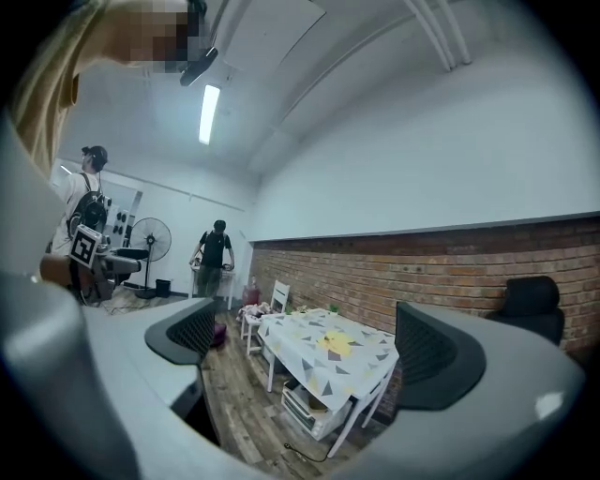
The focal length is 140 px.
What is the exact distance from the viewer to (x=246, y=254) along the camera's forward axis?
3.063 m

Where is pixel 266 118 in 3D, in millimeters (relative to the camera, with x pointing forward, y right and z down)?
(1816, -549, -1833)

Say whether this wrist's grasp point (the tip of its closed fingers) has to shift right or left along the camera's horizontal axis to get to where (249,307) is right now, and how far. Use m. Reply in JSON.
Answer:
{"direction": "left", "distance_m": 0.636}

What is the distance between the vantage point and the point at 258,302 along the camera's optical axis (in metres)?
2.349

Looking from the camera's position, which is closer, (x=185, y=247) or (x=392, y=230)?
(x=392, y=230)

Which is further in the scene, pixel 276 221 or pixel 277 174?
pixel 277 174

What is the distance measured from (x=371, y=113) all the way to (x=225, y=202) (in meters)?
3.030

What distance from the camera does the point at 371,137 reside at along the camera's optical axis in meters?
1.005

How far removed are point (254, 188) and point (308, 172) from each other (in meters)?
2.086

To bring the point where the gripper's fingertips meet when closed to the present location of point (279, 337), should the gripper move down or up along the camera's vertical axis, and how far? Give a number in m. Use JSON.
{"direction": "down", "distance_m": 0.502}

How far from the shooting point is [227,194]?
2890 mm

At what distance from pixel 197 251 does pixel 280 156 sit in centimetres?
236.9

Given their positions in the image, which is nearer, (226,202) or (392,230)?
(392,230)

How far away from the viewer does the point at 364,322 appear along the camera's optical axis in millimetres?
888

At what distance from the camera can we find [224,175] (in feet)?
9.336

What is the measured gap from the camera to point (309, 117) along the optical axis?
166.3cm

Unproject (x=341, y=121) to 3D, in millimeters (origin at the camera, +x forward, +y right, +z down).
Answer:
(1368, 477, -1342)

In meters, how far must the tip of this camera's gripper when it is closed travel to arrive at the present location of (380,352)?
0.793

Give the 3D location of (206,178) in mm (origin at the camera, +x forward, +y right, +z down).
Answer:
(2596, -2057, -1214)

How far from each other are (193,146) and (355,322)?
407.6 cm

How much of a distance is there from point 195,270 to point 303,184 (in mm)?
2250

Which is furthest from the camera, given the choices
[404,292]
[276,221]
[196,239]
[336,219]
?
[196,239]

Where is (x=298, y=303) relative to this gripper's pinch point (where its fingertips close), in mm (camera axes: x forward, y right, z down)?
(1410, -26, 739)

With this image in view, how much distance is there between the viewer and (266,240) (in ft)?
7.679

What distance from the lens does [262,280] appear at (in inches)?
93.95

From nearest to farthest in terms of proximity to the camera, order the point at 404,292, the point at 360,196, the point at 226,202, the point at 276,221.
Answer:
the point at 404,292 → the point at 360,196 → the point at 276,221 → the point at 226,202

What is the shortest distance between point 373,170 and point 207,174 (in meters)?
3.190
